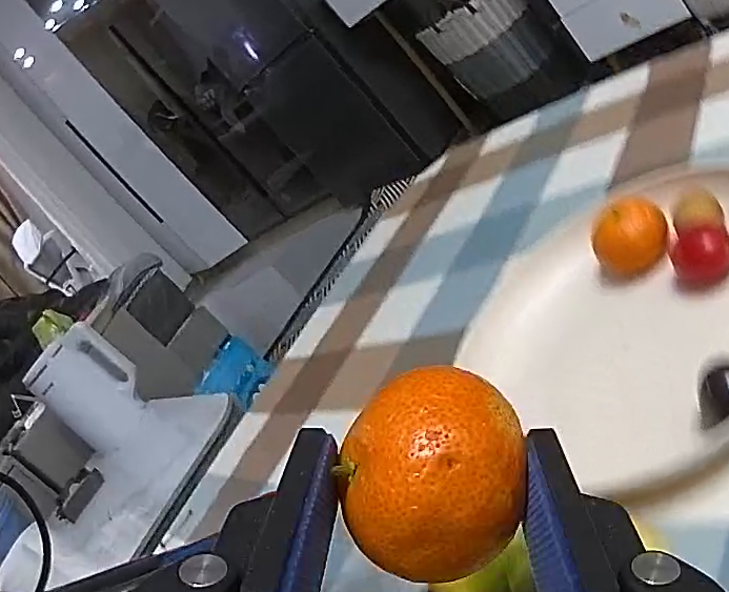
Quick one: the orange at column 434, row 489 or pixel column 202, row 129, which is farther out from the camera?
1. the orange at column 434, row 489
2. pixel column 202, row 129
2
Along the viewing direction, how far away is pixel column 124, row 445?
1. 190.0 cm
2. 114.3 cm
2
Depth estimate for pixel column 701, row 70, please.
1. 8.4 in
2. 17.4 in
2
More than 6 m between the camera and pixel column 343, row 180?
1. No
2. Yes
1
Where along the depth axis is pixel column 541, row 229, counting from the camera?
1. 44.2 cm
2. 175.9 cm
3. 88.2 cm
1
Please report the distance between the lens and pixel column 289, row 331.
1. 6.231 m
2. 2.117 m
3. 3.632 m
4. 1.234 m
2
